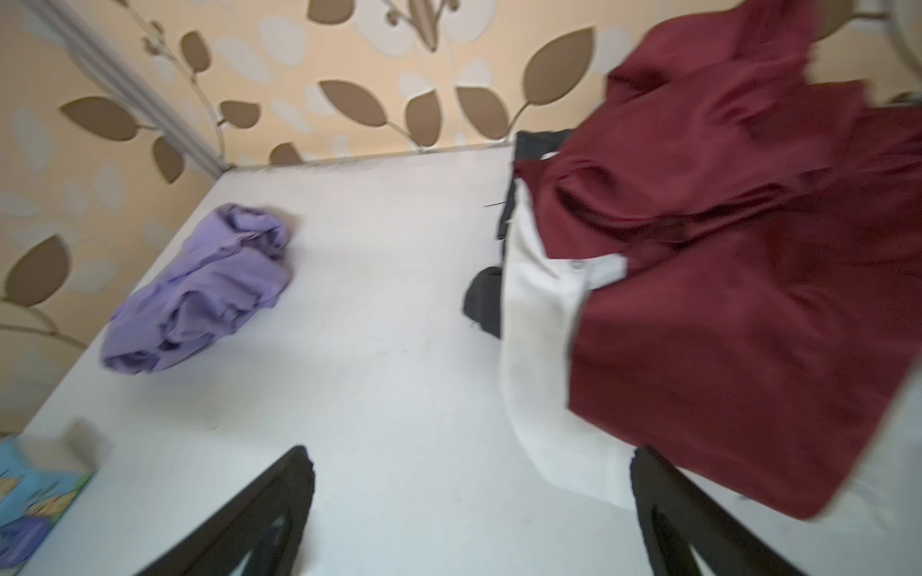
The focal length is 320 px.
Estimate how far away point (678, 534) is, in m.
0.071
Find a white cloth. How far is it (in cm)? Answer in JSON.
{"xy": [581, 459], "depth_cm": 22.6}
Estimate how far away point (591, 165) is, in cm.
21.1
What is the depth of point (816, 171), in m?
0.190
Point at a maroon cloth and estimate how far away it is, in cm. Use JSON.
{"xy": [737, 174], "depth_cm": 18.0}
